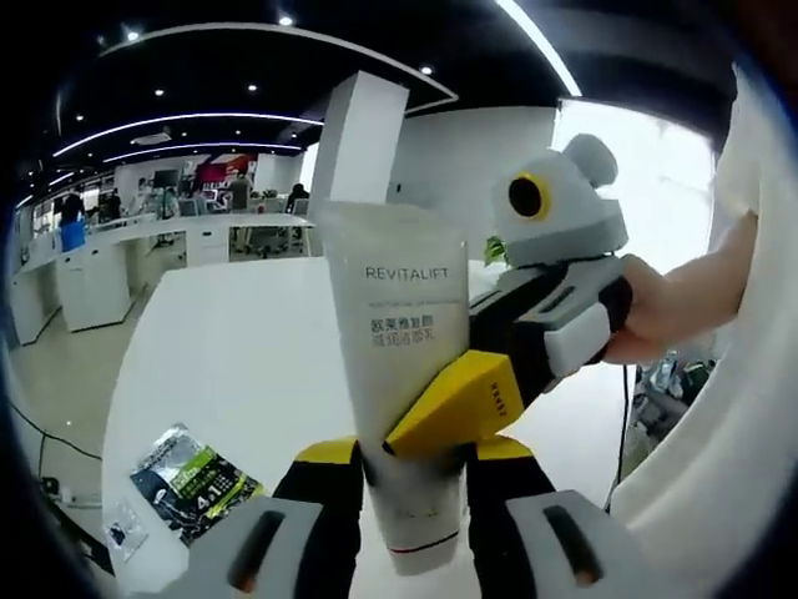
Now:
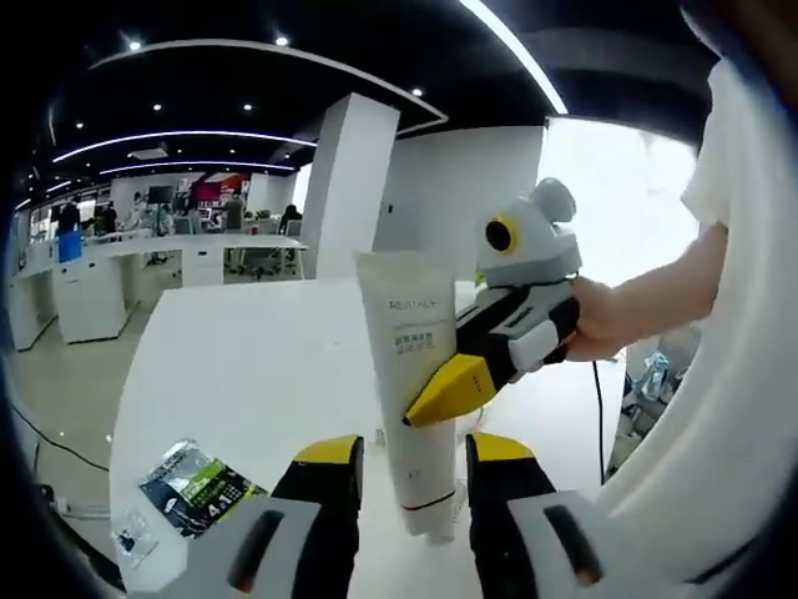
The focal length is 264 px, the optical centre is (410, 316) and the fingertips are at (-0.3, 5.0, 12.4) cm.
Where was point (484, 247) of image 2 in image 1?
[506, 212]
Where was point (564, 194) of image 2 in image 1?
[604, 151]
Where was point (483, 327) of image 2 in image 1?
[507, 315]
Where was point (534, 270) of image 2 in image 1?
[571, 241]
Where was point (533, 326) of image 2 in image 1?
[577, 311]
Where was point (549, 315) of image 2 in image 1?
[598, 296]
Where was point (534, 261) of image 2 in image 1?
[572, 230]
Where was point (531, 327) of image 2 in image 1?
[576, 313]
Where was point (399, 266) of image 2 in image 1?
[400, 223]
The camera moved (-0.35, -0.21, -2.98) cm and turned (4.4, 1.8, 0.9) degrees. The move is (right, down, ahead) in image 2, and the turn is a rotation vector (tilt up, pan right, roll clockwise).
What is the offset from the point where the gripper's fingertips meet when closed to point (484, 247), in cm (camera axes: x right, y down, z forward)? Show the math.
In image 1: (506, 212)
Lens distortion: too large to triangulate
Depth by eye ~ 19.5 cm
Right of the camera ~ 5.7 cm
Down from the camera ~ -5.4 cm
Offset = (right, down, depth) - fingertips = (5.7, -5.4, 19.5) - (-0.3, 5.0, 12.4) = (6.0, -10.4, 7.1) cm
Is that point where the fingertips would close? no
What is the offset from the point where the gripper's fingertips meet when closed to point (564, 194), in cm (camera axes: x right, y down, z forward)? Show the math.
In image 1: (604, 151)
Lens distortion: too large to triangulate
Depth by eye ~ 15.2 cm
Right of the camera ~ 11.1 cm
Down from the camera ~ -8.9 cm
Offset = (right, down, depth) - fingertips = (11.1, -8.9, 15.2) - (-0.3, 5.0, 12.4) = (11.4, -13.9, 2.8) cm
Is that point where the fingertips would close? no
